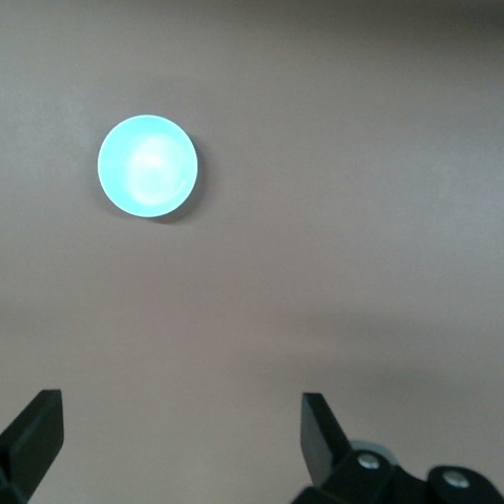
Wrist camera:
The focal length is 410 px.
How far left/right must the TCP travel to sit in line with the blue bowl at 146,166? -> 69 mm left
How far does the TCP still need to travel forward to reach the level of the blue bowl at 146,166? -> 365 mm
My camera shows the blue bowl at 146,166; should I move up or down in this frame to point straight at it? -> Up
